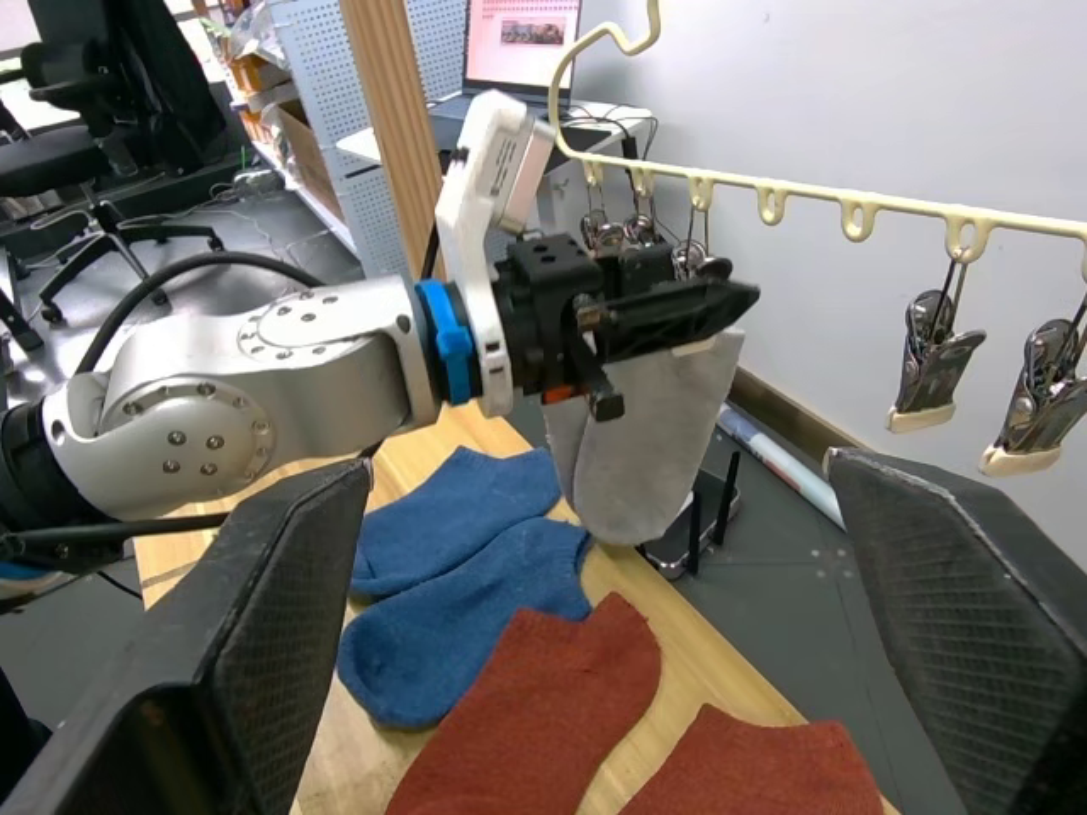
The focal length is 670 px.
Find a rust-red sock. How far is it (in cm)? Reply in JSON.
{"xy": [561, 691], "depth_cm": 35.8}
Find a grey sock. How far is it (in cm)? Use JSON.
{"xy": [629, 471], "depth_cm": 39.0}
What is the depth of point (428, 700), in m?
0.361
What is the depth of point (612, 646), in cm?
37.5
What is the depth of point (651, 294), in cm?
26.5
